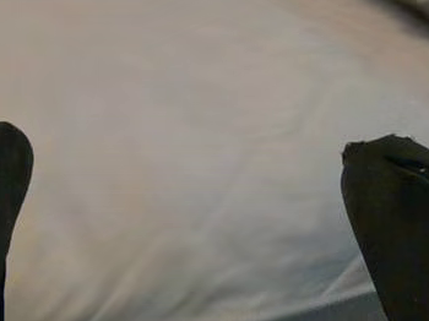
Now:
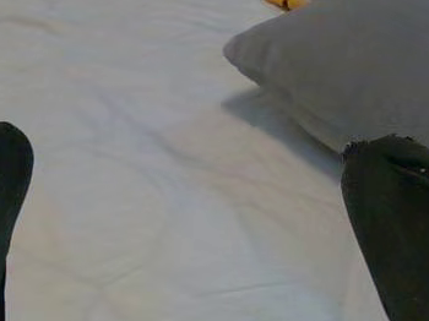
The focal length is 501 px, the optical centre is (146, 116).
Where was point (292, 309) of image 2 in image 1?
[336, 71]
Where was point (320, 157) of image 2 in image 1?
[372, 0]
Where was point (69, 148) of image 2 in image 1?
out of view
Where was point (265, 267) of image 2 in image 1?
[321, 51]
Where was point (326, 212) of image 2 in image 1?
[370, 28]
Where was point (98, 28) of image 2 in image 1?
out of view
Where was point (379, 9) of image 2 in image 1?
out of view
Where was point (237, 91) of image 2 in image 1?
out of view
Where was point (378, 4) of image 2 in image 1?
out of view
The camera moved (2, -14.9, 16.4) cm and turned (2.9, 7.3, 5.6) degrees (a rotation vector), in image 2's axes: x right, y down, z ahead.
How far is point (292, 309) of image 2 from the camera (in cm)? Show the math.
Match in image 1: (336, 71)
Lens distortion: small
Without the rotation = (336, 71) rotated by (-2.9, -7.3, -5.6) degrees = (262, 83)
Disparity in y = 83 - 309 = -226 px
Pixels from centre = 83 - 116 = -33 px
Depth = (focal length * move down - pixels from centre * move ahead) / disparity = (501 * (-14.9) - (-33) * 16.4) / (-226) = (-7464.9 - (-541.2)) / (-226) = -6923.7 / (-226) = 30.6 cm
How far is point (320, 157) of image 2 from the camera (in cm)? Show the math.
Match in image 1: (372, 0)
Lens distortion: small
Without the rotation = (372, 0) rotated by (-2.9, -7.3, -5.6) degrees = (287, 14)
Disparity in y = 14 - 157 = -143 px
Pixels from centre = 14 - 116 = -102 px
Depth = (focal length * move down - pixels from centre * move ahead) / disparity = (501 * (-14.9) - (-102) * 16.4) / (-143) = (-7464.9 - (-1672.8)) / (-143) = -5792.1 / (-143) = 40.5 cm
